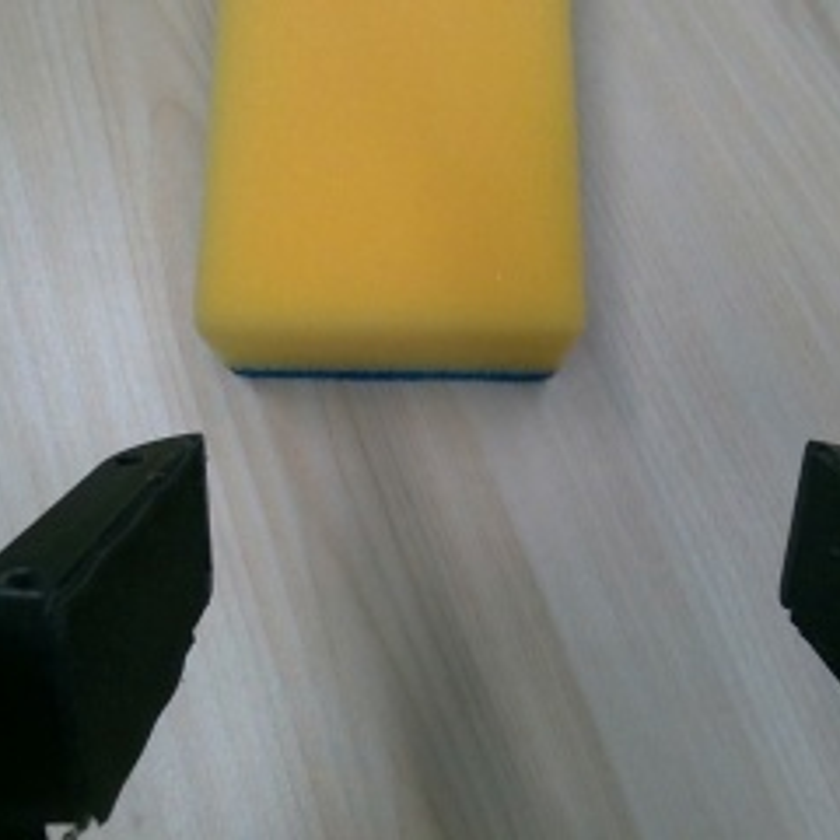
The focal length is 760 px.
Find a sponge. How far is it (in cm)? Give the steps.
Pixel: (393, 173)
Opposite edges: (208, 189), (579, 189)
Span in pixels = 579 - 208 = 371 px
True span: about 6.8 cm
Distance from the camera = focal length * true span / span in pixels = 760 * 6.8 / 371 = 13.9 cm
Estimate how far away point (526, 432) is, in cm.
16.5
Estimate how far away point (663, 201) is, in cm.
17.6
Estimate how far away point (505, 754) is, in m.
0.15
